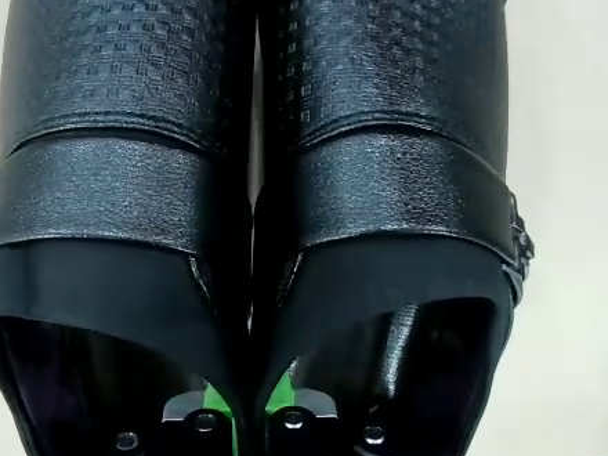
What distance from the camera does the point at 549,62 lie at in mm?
228

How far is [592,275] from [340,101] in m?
0.237

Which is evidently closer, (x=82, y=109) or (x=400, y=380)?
(x=82, y=109)

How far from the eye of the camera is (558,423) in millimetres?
302

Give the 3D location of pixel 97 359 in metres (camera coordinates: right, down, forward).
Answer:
(-0.054, 0.035, 0.121)

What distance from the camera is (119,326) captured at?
9.2cm

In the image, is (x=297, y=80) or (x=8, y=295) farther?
(x=297, y=80)

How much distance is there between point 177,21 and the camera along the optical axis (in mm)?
109

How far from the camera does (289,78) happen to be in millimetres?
120

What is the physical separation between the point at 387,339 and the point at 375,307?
40 mm

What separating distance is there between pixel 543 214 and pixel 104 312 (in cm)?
23.5

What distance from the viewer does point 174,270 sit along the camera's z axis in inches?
3.96

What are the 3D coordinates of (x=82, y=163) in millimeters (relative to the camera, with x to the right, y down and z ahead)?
(-47, -14, 98)

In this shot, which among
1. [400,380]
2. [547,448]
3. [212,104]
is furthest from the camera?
[547,448]

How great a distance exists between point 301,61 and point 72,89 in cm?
5.5

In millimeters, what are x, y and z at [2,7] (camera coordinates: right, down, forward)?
(-134, -101, 182)

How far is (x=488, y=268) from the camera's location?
10.5 cm

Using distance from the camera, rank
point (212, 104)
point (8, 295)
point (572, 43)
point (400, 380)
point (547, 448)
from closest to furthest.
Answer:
point (8, 295), point (212, 104), point (400, 380), point (572, 43), point (547, 448)

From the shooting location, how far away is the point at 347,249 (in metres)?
0.104

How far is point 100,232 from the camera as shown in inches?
3.73

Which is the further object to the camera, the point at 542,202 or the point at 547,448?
the point at 547,448

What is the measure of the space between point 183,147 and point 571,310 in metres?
0.263

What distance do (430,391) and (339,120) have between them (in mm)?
76
